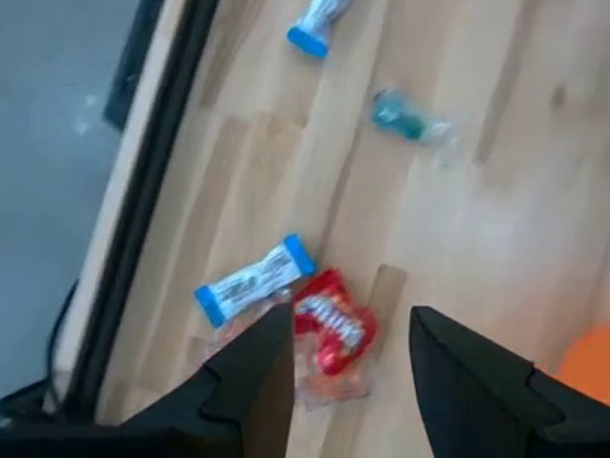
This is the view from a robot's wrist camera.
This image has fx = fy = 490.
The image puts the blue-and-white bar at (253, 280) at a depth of 37.3 centimeters.
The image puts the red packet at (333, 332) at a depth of 35.5 centimeters.
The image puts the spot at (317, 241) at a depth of 38.5 centimeters.
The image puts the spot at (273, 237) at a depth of 38.7 centimeters.
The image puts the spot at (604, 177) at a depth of 37.1 centimeters.
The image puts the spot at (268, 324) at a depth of 9.3 centimeters.
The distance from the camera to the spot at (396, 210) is 38.1 centimeters.
